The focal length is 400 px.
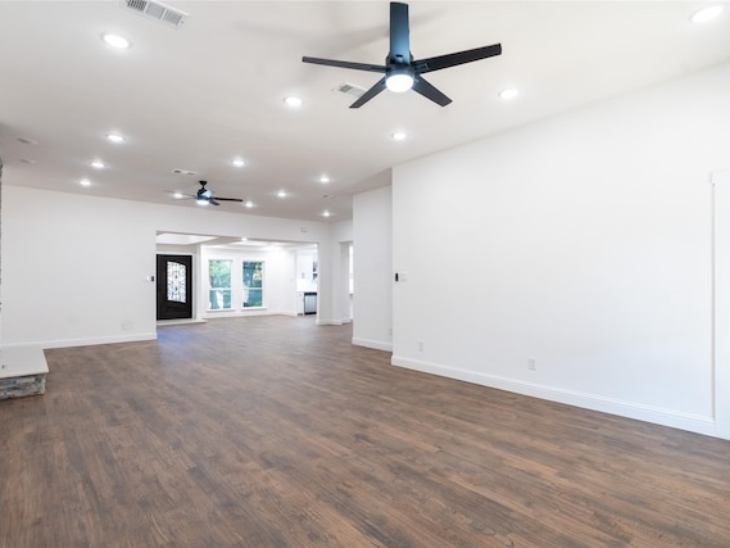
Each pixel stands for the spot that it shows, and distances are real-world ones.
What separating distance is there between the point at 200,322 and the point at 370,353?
6891 mm

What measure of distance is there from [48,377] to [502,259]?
5.91 metres

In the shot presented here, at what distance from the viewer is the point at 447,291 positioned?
204 inches

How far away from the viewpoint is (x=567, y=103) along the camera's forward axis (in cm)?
382

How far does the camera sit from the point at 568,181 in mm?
4052

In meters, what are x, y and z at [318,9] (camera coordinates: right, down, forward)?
(-0.28, -1.62, 2.48)

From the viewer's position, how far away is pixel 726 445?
3.04 m

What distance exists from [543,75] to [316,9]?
6.31ft

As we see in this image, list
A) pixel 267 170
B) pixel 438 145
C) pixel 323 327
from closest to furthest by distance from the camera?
pixel 438 145 → pixel 267 170 → pixel 323 327

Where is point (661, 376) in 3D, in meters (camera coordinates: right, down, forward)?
(2.52, 0.87, 3.46)

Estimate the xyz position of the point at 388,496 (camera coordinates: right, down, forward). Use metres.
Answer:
(0.14, 1.30, 2.38)

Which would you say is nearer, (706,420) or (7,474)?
(7,474)

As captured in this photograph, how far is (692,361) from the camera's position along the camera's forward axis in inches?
131

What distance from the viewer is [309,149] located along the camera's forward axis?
16.8 feet

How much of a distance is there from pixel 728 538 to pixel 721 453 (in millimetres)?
1205

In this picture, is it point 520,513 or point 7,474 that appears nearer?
point 520,513

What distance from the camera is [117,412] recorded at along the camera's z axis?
12.7 ft

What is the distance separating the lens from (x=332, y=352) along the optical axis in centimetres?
706

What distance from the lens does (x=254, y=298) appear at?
14.5 meters

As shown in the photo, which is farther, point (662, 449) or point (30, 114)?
point (30, 114)

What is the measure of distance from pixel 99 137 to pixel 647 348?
6059 mm

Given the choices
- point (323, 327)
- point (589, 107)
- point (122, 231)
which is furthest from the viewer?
point (323, 327)

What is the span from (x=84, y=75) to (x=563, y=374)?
5034mm
